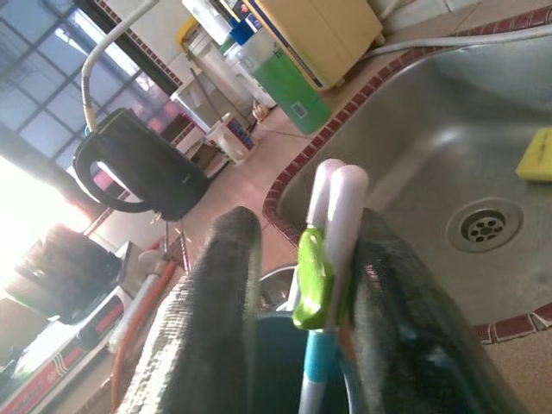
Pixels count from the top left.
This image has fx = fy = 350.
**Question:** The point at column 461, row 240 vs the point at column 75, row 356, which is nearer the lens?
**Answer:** point at column 461, row 240

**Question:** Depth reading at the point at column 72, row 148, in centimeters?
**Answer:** 115.4

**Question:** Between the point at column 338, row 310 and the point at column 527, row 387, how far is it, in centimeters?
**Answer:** 13.1

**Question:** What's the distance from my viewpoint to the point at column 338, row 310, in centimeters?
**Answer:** 8.1

